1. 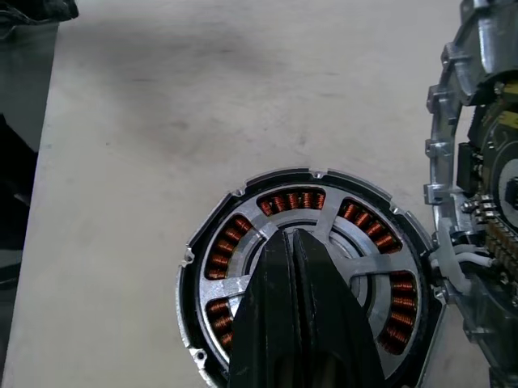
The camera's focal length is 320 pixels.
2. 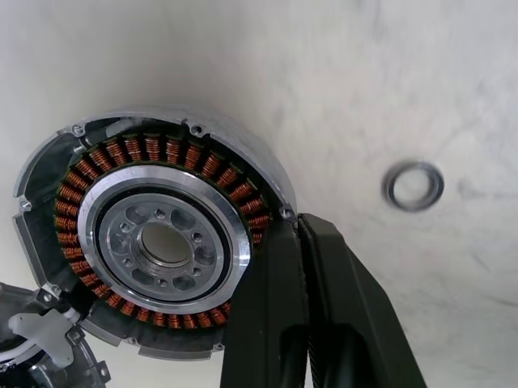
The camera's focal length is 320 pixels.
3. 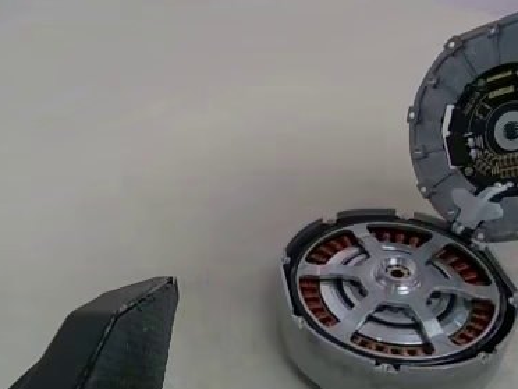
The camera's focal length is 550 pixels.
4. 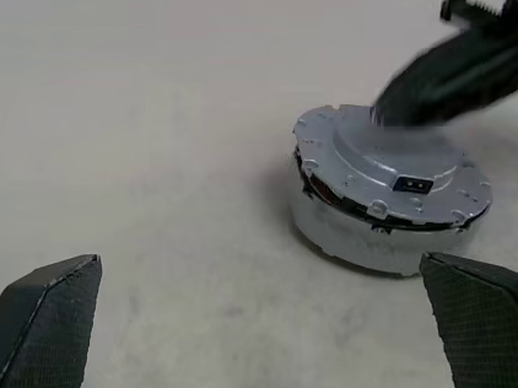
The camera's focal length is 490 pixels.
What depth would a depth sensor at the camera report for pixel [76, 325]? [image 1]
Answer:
Around 11.6 cm
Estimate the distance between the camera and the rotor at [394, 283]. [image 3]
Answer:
Around 19.1 cm
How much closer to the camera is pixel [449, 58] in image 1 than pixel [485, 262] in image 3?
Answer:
11.6 cm
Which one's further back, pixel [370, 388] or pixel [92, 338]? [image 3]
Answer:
Pixel [370, 388]
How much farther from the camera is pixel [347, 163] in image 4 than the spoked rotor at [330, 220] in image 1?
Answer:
10.8 cm
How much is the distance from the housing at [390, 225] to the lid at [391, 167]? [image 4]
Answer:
Around 2.4 cm
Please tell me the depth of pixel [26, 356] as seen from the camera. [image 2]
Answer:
Around 9.8 cm
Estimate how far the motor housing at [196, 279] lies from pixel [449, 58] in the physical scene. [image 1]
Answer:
Around 9.5 cm
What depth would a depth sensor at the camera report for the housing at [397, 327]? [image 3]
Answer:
Around 17.8 cm
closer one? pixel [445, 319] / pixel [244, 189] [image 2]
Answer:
Pixel [244, 189]
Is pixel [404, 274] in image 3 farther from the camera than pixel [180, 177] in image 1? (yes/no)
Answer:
Yes
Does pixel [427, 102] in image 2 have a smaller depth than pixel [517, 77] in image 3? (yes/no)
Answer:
Yes
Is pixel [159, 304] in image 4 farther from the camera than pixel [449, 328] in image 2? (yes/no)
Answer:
Yes
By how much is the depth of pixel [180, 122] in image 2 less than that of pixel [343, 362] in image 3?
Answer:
8.0 cm
